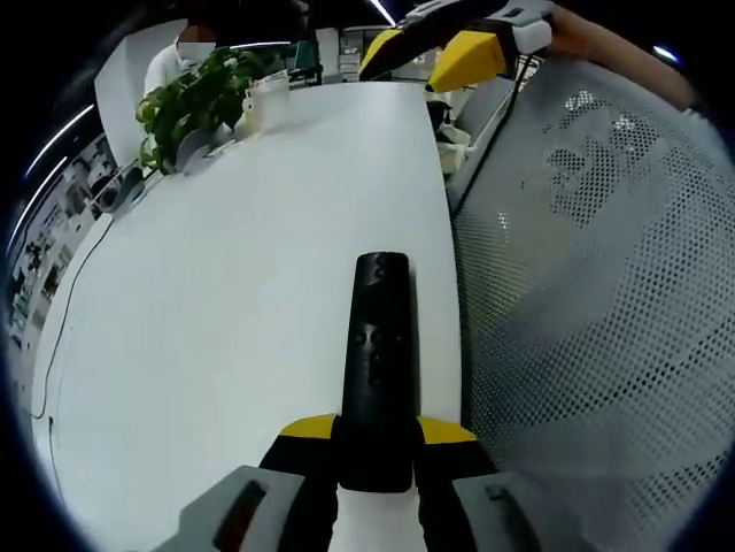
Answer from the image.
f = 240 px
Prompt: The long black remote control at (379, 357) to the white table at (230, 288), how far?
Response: 14.5 cm

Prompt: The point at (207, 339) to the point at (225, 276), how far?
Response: 6.2 cm

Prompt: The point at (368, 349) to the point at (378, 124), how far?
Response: 45.6 cm

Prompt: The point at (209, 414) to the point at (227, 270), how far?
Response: 12.7 cm

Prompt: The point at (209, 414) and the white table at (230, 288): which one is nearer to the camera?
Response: the point at (209, 414)

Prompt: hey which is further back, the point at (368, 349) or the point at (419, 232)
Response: the point at (419, 232)

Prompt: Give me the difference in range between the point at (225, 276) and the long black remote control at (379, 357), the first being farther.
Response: 6.2 cm

